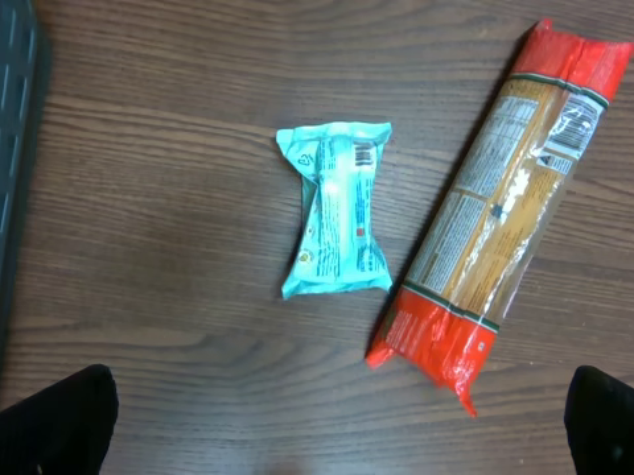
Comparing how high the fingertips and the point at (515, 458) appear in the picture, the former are higher.
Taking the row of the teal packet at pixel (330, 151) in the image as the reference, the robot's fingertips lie below it.
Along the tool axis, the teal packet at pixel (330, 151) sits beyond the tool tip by 9.0 in.
